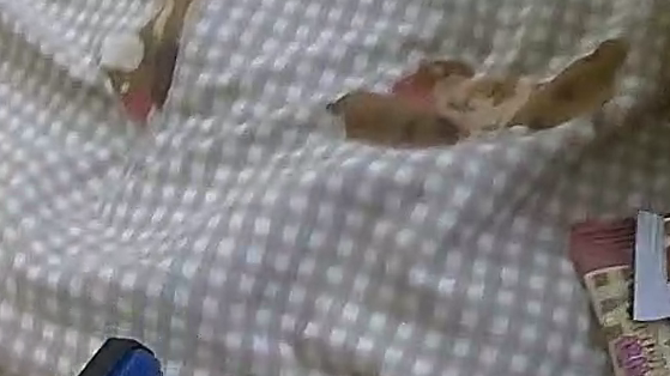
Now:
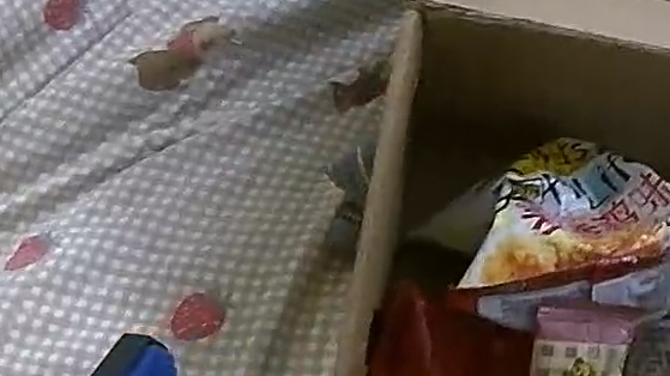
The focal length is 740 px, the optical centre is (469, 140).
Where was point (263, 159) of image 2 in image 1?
out of view
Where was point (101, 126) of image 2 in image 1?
out of view
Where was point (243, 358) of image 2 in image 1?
out of view
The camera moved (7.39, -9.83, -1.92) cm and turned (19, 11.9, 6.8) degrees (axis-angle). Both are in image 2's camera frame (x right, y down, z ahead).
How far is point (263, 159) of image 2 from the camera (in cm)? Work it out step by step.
In image 1: out of view, so can't triangulate
Estimated depth ≈ 34.9 cm
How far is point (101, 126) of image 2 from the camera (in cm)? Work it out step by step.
In image 1: out of view, so can't triangulate
Estimated depth ≈ 33.2 cm
